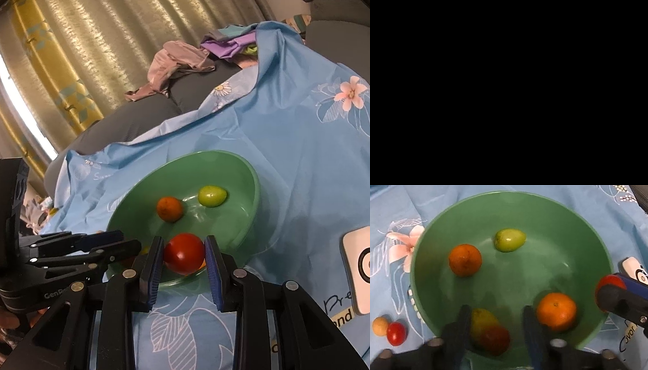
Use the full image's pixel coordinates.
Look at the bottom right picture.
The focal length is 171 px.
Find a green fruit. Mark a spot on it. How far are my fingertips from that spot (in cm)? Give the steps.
Where the fingertips would meet: at (498, 311), depth ≈ 13.1 cm
Green fruit: at (509, 240), depth ≈ 23.3 cm
Forward = object depth - fingertip depth = 23.3 - 13.1 = 10.2 cm
Right of the fingertips ≈ 1.4 cm
Down from the fingertips ≈ -7.2 cm
Straight-line distance = sqrt(forward^2 + right^2 + down^2) = sqrt(10.2^2 + 1.4^2 + (-7.2)^2) = 12.6 cm
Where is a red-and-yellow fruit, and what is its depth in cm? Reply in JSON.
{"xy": [488, 331], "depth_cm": 15.0}
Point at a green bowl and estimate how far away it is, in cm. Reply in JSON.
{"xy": [554, 216], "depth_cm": 21.6}
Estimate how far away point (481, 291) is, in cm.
21.4
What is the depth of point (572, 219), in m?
0.199
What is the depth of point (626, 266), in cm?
23.6
